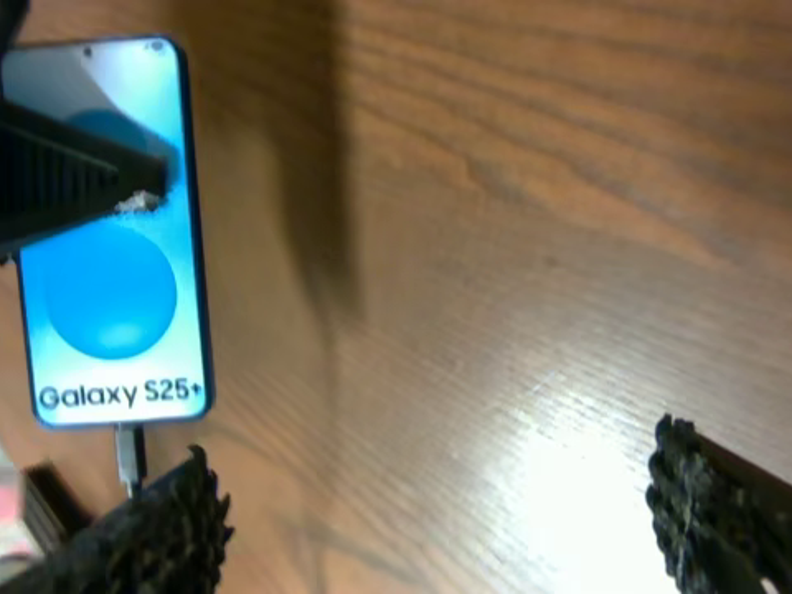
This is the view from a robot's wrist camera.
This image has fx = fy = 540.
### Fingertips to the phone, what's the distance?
17.4 cm

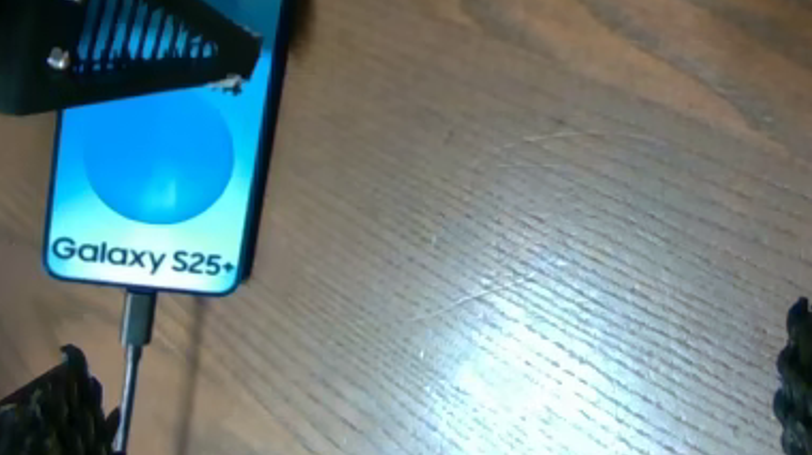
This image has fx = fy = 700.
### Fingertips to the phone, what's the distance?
19.0 cm

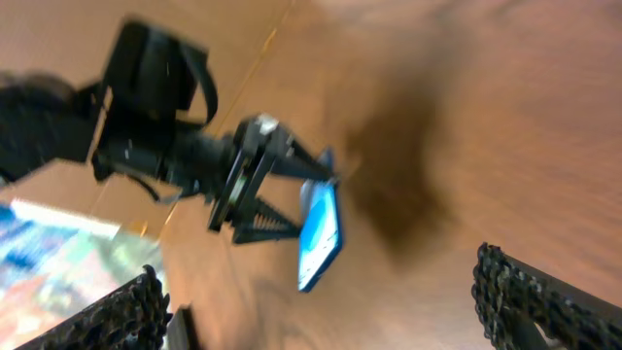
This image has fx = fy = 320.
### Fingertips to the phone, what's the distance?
17.9 cm

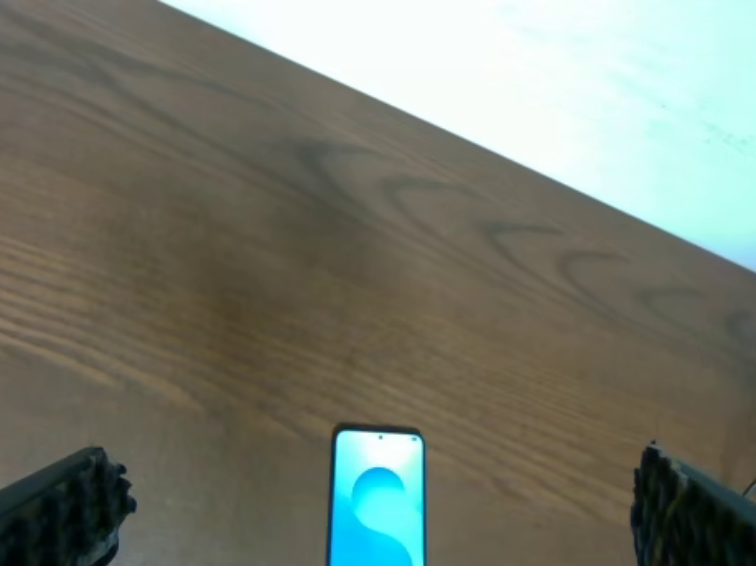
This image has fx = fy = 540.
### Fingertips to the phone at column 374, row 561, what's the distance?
32.8 cm

